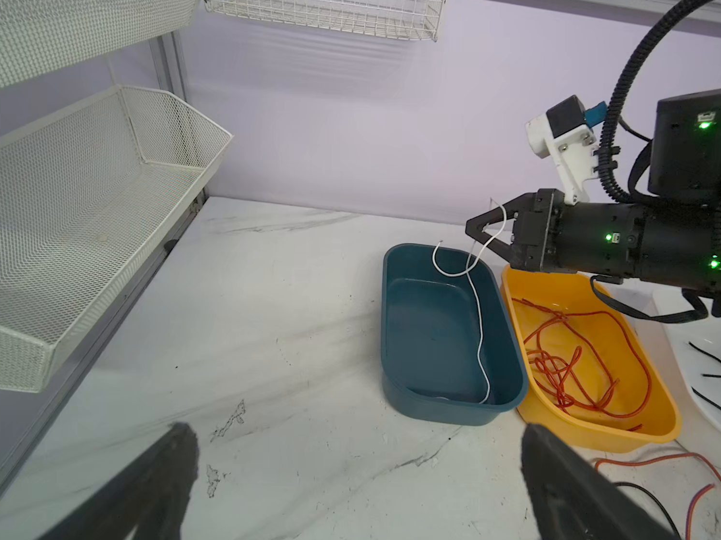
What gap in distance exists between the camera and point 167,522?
82mm

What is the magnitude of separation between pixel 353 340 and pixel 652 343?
0.424 meters

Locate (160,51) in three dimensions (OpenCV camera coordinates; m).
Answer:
(-0.317, -0.325, 0.507)

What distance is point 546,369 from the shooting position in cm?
43.6

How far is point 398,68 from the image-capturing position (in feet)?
1.744

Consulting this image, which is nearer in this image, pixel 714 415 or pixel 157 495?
pixel 157 495

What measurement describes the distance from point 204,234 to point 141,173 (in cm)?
14.9

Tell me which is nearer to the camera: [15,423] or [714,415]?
[15,423]

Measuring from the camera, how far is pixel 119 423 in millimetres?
349

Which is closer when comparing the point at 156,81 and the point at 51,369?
the point at 51,369

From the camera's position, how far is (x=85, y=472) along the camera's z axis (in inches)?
12.44

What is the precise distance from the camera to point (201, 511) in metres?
0.304

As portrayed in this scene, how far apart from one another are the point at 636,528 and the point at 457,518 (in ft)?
1.036

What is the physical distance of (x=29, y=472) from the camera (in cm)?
31.2

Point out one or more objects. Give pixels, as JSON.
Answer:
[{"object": "thin white cable", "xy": [478, 315]}]

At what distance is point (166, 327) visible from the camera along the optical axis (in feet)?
1.423

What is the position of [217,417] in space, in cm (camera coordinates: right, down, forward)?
(-15.7, 15.0, 36.3)

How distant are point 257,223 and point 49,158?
313mm
